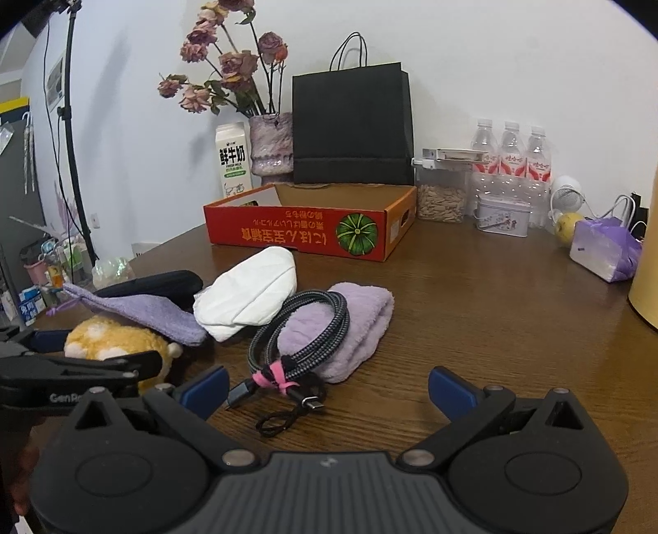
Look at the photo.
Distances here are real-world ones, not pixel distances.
The distance from point (352, 78) to point (239, 116) is 40.1cm.
The distance from point (176, 325) to point (97, 184) is 151.0cm.
The distance from point (379, 36) to point (558, 215) is 56.4cm.
Point (97, 184) lies at roughly 113.5cm from the camera.
The depth of point (558, 215) is 49.4cm.
Looking through the camera, point (352, 78) is about 50.3cm away.
The distance from the camera to point (239, 116) is 74.6cm.
